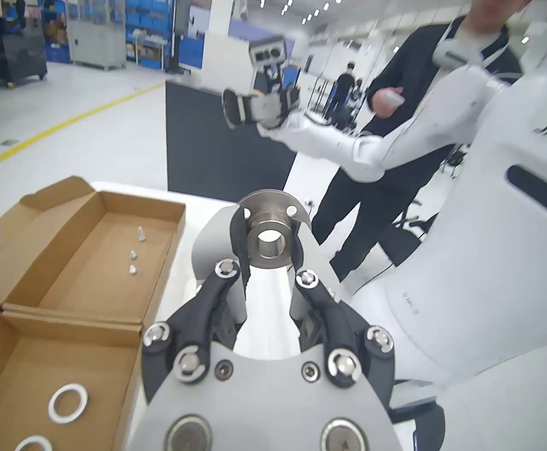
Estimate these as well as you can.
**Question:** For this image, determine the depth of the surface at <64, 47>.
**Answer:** It's roughly 4.14 m from the lens.

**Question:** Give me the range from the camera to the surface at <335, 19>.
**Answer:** 5.37 m from the camera.

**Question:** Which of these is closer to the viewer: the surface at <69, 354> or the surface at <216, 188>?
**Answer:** The surface at <69, 354>, by the look of it.

